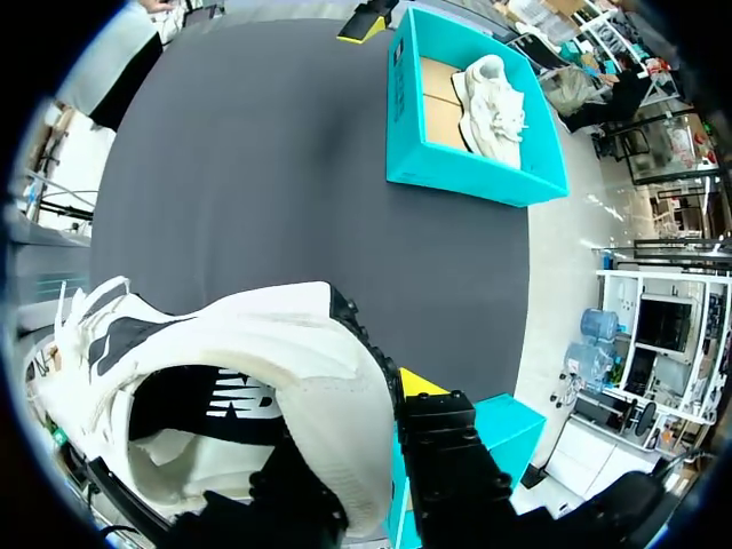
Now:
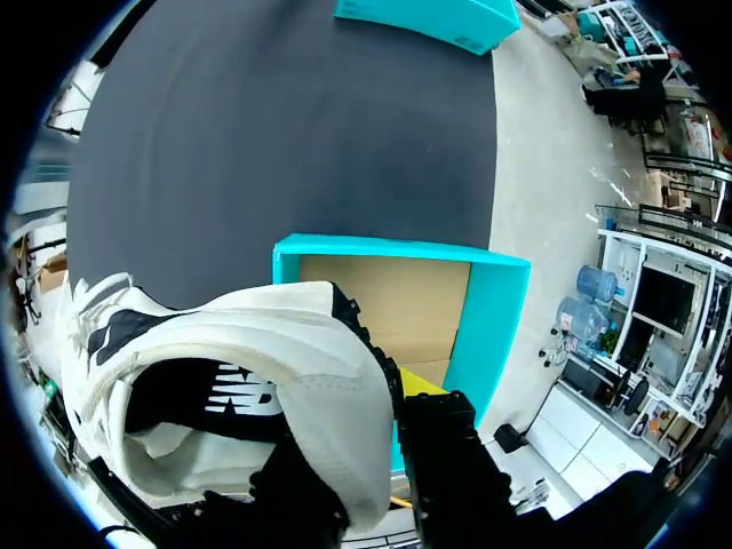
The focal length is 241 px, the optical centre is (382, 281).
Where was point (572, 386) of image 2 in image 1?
[584, 417]
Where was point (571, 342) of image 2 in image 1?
[579, 382]
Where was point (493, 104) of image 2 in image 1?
[528, 264]
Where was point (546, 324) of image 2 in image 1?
[555, 371]
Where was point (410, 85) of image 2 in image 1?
[466, 275]
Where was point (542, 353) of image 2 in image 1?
[553, 398]
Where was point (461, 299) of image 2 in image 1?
hidden
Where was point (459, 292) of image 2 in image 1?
hidden
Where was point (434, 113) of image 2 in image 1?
[484, 300]
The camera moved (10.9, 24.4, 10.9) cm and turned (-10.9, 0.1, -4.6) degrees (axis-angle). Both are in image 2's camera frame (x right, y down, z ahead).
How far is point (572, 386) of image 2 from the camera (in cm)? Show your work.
Same point in image 1: (584, 417)
Lens distortion: too large to triangulate
Estimated depth: about 180.7 cm
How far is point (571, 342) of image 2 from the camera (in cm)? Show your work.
Same point in image 1: (579, 382)
Lens distortion: too large to triangulate
Estimated depth: about 163.8 cm
